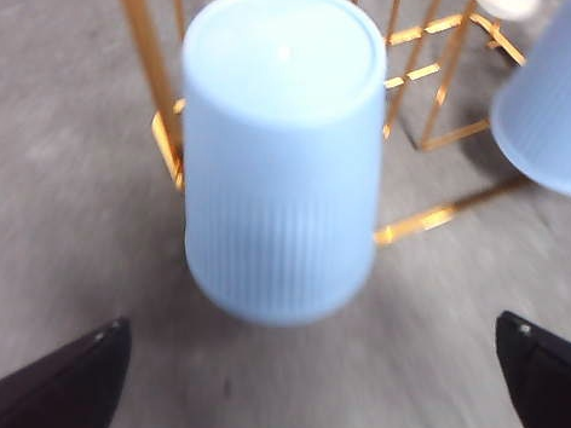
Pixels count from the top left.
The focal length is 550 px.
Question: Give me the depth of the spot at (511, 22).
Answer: about 15.0 in

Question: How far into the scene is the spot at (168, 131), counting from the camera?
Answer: about 9.9 in

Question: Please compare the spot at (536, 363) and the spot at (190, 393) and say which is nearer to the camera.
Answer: the spot at (536, 363)

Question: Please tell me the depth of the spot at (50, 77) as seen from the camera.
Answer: about 13.5 in

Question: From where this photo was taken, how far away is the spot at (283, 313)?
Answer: about 8.6 in

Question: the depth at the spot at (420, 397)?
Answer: about 10.0 in

